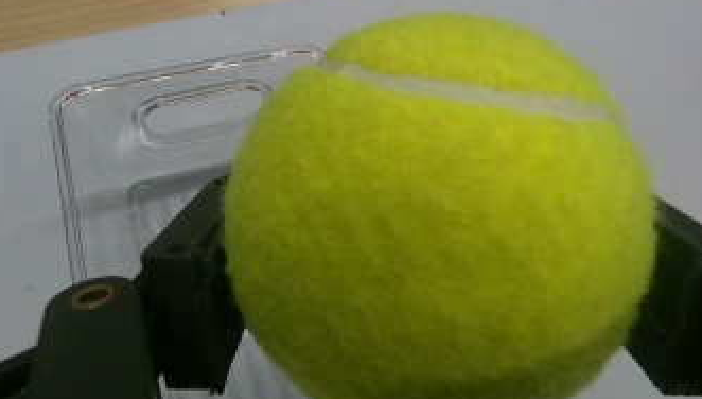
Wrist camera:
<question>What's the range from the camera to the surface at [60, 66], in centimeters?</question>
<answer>25.8 cm</answer>
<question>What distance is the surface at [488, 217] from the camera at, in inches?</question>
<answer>1.6 in</answer>
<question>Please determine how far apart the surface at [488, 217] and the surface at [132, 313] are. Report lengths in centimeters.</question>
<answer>5.2 cm</answer>
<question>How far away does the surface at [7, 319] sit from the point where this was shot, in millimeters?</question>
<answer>207 mm</answer>
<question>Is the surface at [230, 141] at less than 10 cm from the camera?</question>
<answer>no</answer>
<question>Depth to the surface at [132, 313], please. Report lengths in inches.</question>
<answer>2.6 in</answer>
